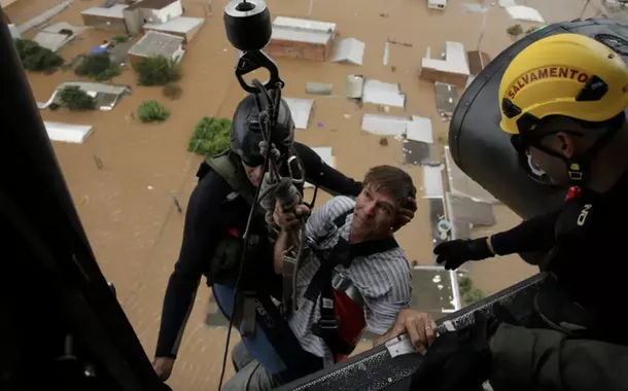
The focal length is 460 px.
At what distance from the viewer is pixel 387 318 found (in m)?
1.34

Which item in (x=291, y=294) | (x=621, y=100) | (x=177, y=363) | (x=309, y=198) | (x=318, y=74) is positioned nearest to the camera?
(x=621, y=100)

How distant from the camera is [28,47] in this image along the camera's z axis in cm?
392

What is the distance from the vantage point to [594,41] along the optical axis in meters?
1.12

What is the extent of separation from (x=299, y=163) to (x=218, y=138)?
2.36 m

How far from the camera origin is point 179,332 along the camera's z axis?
1511mm

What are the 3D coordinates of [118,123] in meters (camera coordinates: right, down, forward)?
(-1.48, -0.54, 3.51)

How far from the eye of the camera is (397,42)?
434cm

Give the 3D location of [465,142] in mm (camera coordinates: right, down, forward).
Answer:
(526, -184, 1606)

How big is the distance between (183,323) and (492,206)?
2297 mm

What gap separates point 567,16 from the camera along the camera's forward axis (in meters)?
4.73

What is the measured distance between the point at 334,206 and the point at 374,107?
2341 mm

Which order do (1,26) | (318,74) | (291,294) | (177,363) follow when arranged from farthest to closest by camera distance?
1. (318,74)
2. (177,363)
3. (291,294)
4. (1,26)

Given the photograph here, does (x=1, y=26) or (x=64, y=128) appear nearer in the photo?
(x=1, y=26)

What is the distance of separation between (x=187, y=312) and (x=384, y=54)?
3.33 metres

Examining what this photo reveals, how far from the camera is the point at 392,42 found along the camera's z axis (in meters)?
4.34

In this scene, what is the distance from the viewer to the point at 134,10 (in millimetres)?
4184

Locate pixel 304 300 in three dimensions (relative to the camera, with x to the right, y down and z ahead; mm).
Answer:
(-31, 332, 1462)

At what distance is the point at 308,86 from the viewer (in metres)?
3.81

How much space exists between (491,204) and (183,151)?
2.17 m

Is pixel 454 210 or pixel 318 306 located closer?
pixel 318 306

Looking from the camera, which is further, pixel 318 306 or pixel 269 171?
pixel 318 306

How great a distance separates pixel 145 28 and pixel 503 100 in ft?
12.6
